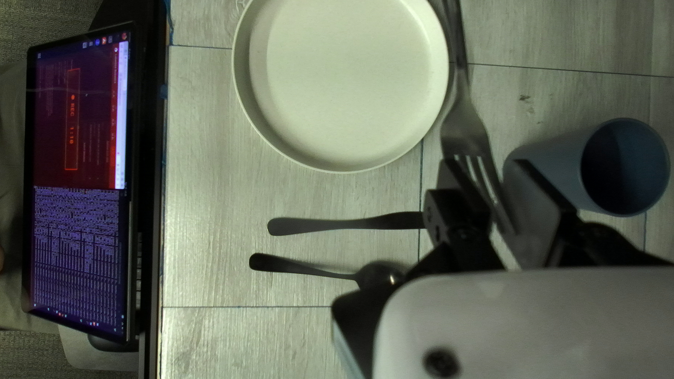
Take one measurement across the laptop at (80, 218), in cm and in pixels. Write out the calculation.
Physical size ≈ 35.9 cm
Opposite edges: (80, 330), (81, 35)
Size in the image = √((81 - 80)² + (330 - 35)²) = 295 px
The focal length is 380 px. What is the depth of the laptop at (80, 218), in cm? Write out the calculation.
Depth = focal length × physical size / size in the image = 380 × 35.9 / 295 = 46.2 cm
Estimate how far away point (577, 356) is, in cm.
6.7
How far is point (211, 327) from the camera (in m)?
0.449
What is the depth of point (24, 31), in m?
1.092
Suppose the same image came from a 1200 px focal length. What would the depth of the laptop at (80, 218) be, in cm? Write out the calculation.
Depth = focal length × physical size / size in the image = 1200 × 35.9 / 295 = 146.0 cm
